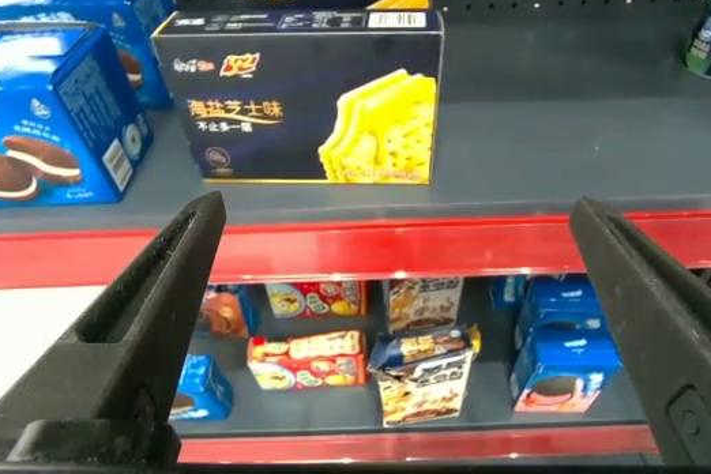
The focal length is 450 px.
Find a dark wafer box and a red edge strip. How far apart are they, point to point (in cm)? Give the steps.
Dark wafer box: at (301, 96), depth ≈ 24.0 cm
Red edge strip: at (376, 245), depth ≈ 27.0 cm
Gap across the image ≈ 9.1 cm
Depth gap = 27.0 - 24.0 = 3.0 cm
Distance = √(gap across the image² + depth gap²) = √(9.1² + 3.0²) = 9.6 cm
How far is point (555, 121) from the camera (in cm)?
32.3
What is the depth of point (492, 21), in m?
0.434
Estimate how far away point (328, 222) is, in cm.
27.0
